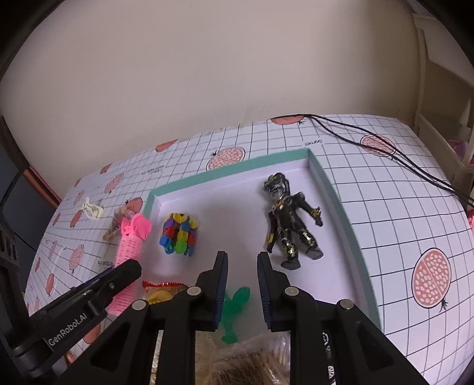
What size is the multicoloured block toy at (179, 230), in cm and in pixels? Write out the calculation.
Physical span ≈ 4.3 cm
Opposite edges: (175, 253), (184, 213)
Span in the image = √((184 − 175)² + (253 − 213)²) = 41 px
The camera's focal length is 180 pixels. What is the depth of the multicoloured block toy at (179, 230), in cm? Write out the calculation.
Distance from the camera = focal length × physical span / span in the image = 180 × 4.3 / 41 = 18.9 cm
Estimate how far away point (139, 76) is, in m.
0.315
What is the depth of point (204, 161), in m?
0.308
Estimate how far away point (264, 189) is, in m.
0.191
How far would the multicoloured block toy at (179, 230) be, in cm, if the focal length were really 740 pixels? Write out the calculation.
Distance from the camera = focal length × physical span / span in the image = 740 × 4.3 / 41 = 77.6 cm
